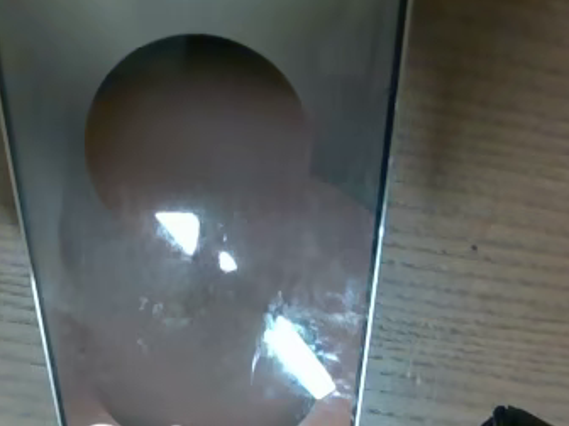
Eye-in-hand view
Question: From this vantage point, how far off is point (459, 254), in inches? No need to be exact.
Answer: 5 in.

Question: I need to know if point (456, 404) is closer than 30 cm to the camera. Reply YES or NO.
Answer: YES.

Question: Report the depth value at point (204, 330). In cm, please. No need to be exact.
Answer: 12 cm.

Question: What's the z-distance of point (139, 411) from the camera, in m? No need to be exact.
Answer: 0.13 m.

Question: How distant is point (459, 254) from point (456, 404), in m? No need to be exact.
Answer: 0.05 m.

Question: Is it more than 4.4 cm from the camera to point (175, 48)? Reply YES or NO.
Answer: YES.

